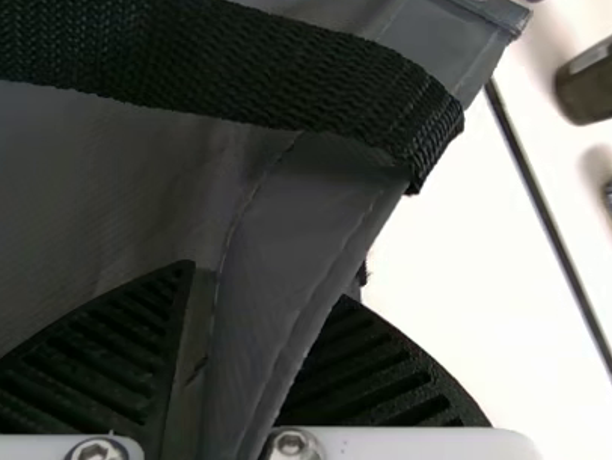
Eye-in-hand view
i need the depth for pixel 529,352
Answer: 452 mm
Kindly provide the distance between pixel 567,92 and pixel 529,352.
Answer: 239 mm
how far is it pixel 600,338 to pixel 56,398
Answer: 508 mm
Report the depth value at pixel 439,300.
Answer: 415 mm
I'm wondering how far pixel 528,39 is from pixel 553,410.
Answer: 321 mm
